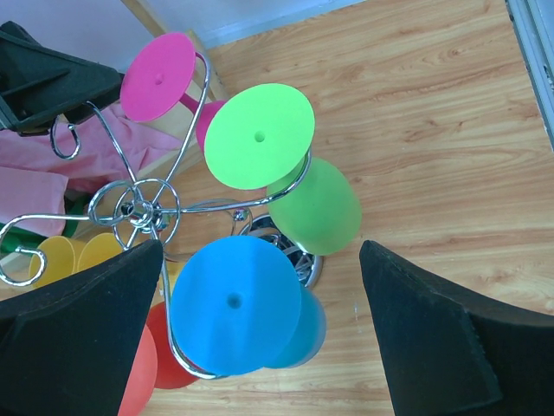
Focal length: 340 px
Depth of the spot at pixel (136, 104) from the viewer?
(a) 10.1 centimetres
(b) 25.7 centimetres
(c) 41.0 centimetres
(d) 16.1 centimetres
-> b
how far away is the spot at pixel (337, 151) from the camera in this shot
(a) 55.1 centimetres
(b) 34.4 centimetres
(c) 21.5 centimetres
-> a
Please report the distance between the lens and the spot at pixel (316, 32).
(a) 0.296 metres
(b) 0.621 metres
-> b
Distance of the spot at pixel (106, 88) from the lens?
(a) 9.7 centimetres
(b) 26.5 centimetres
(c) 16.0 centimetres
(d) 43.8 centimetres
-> b
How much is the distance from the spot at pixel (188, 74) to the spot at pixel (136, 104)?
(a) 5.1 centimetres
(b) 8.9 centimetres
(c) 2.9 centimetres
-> a
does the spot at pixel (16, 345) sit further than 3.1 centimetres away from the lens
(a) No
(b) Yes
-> b
